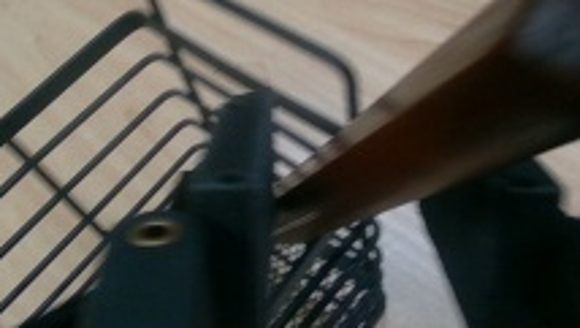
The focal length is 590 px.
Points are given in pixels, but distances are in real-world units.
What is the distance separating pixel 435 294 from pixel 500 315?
0.159 metres

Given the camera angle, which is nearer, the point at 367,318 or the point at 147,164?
the point at 367,318

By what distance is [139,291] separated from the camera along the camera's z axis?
63mm

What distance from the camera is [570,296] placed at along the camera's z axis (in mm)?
68

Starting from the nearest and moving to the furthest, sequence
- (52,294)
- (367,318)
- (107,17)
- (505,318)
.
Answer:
1. (505,318)
2. (367,318)
3. (52,294)
4. (107,17)

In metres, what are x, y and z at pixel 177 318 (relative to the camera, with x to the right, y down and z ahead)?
(-0.011, 0.015, 0.059)

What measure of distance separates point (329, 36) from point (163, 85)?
91 millimetres

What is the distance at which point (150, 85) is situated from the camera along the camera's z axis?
0.309 m

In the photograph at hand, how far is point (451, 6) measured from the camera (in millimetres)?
307

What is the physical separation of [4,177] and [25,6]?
12.6 centimetres

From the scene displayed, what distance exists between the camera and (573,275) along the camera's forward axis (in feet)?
0.222

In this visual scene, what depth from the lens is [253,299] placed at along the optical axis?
0.080 meters

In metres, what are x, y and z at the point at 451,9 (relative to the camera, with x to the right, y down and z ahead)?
(0.085, -0.082, 0.306)

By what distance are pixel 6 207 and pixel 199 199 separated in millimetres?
245

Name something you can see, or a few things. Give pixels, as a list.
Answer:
- brown wooden handle (489, 93)

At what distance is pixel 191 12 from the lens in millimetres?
333

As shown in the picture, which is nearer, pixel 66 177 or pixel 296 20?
pixel 66 177

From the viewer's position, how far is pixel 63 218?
0.277 meters
